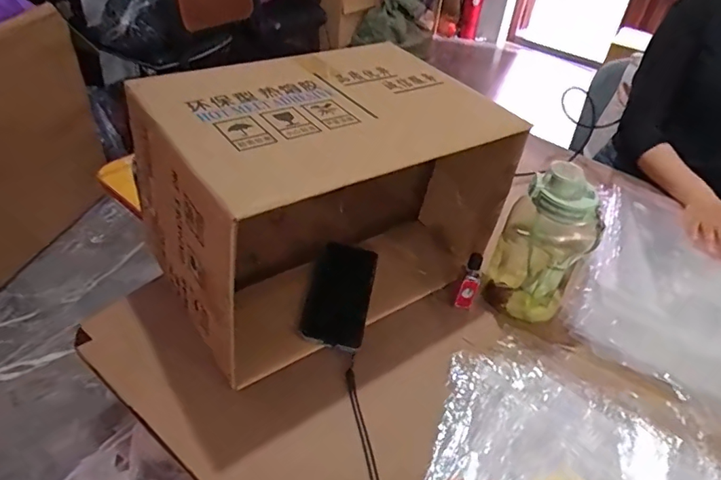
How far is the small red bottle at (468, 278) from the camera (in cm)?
67.2
